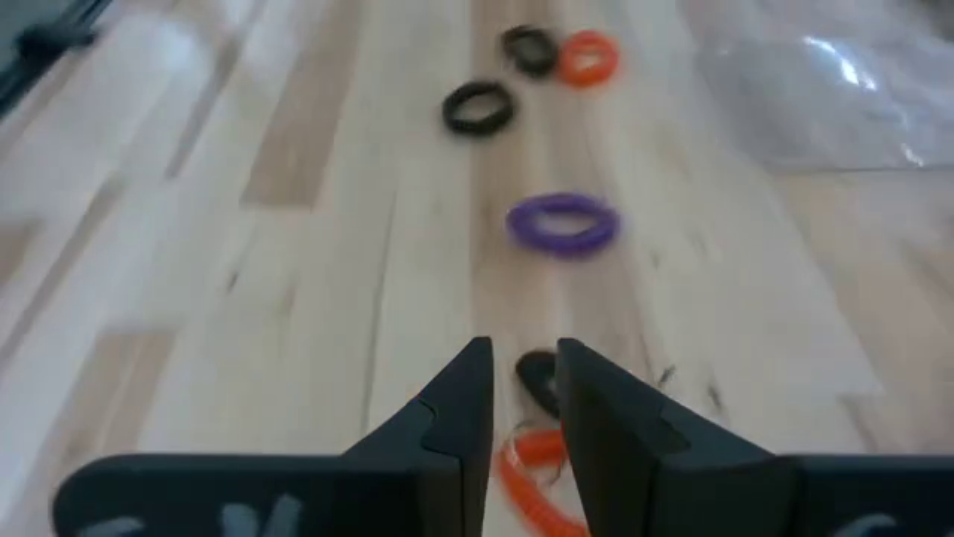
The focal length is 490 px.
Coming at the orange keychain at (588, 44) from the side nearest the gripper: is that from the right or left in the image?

Left

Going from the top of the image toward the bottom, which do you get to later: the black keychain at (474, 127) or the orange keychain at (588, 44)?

The black keychain

